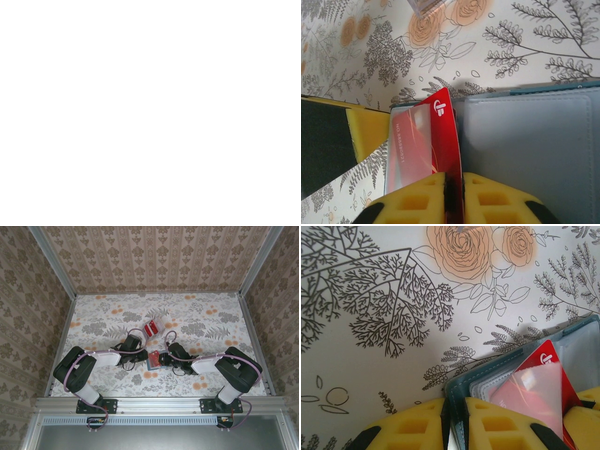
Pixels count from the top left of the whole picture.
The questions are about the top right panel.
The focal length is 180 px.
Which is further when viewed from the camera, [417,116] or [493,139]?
[417,116]

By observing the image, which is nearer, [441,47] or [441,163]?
[441,163]

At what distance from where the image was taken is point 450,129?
96mm

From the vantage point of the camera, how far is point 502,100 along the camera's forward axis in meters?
0.09

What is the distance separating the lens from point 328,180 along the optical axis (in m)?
0.11

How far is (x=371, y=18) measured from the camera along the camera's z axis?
0.20m

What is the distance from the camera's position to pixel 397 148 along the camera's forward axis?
0.410 feet

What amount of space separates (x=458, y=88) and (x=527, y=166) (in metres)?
0.06

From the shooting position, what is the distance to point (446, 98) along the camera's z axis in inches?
3.99

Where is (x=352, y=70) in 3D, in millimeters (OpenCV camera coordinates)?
(-116, -49, 212)

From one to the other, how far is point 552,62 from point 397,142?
10.4 cm

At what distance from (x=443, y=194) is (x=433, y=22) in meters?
0.12

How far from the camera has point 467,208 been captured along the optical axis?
60 millimetres

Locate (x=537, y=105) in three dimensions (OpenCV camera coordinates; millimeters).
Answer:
(39, -3, 83)

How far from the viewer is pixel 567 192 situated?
0.240 ft

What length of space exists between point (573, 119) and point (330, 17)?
347mm

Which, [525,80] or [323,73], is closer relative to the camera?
[525,80]
